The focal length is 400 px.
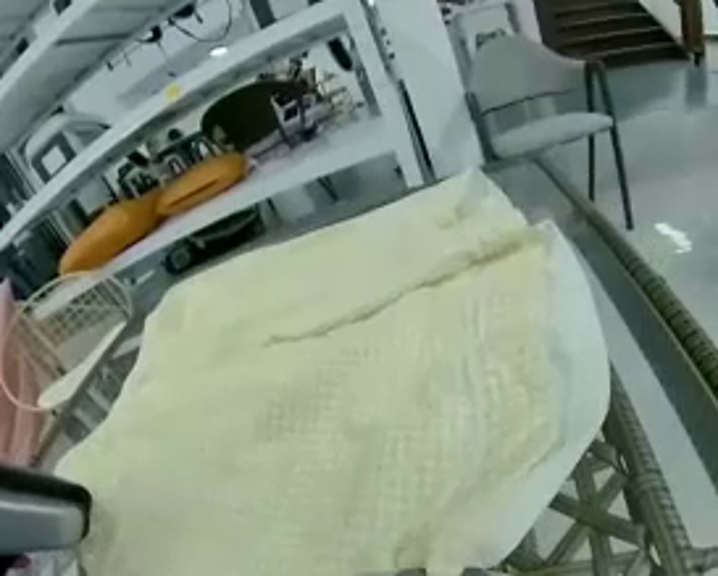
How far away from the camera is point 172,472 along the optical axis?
0.697 feet

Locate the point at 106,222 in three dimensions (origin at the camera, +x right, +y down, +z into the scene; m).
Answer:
(-0.889, -0.259, 1.374)

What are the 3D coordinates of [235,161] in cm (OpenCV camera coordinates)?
(-45.1, -46.4, 148.6)

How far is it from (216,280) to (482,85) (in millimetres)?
1420

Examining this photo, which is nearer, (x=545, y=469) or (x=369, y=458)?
(x=545, y=469)

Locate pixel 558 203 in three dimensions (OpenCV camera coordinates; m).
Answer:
(0.161, -0.076, 0.308)

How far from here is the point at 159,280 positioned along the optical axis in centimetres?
240.2

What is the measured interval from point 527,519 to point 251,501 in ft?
0.412

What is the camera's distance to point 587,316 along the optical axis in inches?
6.87

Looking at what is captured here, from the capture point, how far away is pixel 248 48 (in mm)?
1071

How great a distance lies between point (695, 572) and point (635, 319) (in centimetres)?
12.8

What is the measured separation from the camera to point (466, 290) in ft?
0.771

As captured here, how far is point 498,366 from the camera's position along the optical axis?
0.554 feet

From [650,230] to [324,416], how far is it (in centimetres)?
154.5

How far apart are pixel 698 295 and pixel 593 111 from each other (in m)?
0.823

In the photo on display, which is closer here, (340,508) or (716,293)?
(340,508)

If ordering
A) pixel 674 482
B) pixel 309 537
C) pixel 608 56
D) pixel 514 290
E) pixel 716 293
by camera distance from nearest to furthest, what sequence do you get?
pixel 674 482, pixel 309 537, pixel 514 290, pixel 716 293, pixel 608 56

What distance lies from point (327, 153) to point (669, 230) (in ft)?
4.019

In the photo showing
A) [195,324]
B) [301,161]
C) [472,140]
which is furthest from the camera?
[472,140]

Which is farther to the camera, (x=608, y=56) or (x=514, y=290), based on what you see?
(x=608, y=56)

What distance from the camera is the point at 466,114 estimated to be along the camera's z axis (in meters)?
1.534

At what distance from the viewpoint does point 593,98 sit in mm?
1317

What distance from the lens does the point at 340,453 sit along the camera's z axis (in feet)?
0.553
